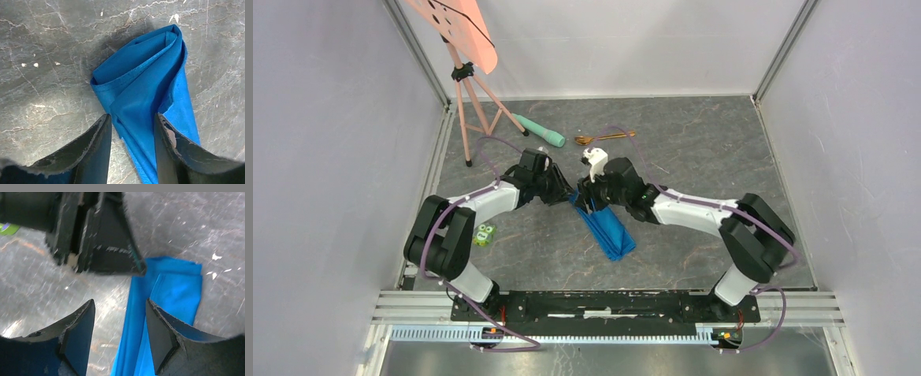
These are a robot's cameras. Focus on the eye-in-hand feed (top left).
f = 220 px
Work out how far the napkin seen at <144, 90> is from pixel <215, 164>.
100 mm
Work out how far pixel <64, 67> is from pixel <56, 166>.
97 mm
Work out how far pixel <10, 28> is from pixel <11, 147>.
80 mm
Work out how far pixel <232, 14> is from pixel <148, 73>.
147 mm
